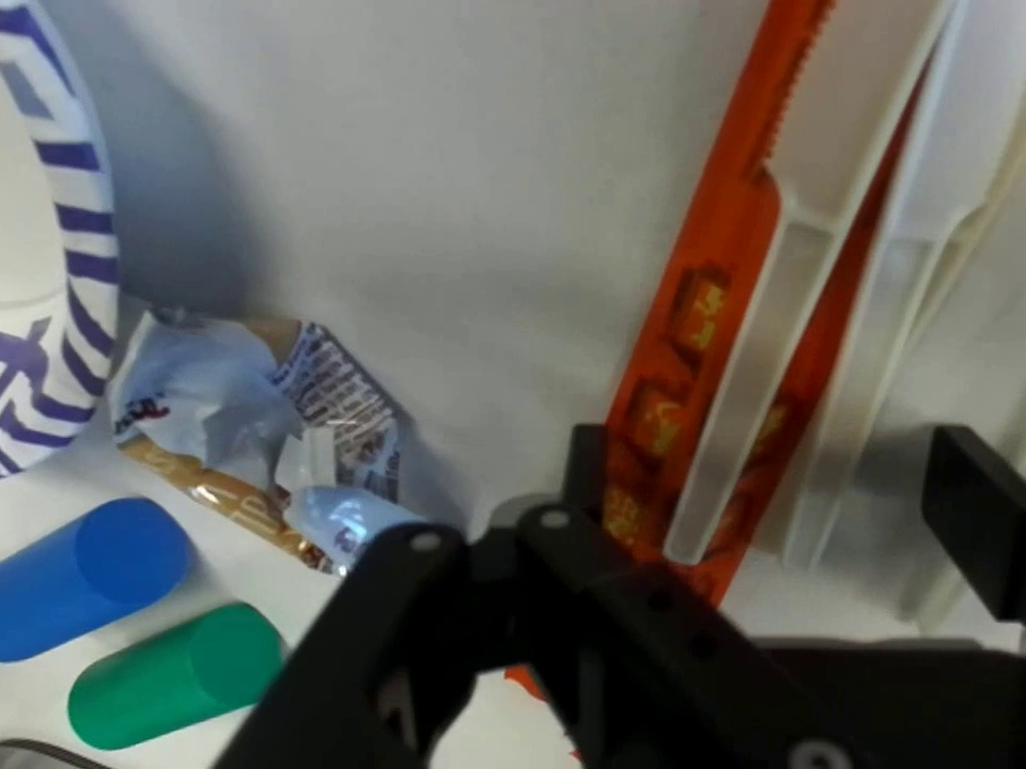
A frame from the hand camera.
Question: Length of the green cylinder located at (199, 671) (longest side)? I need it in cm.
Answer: It comes to about 6.4 cm.

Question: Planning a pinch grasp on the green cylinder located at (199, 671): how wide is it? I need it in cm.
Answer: It's about 2.7 cm across.

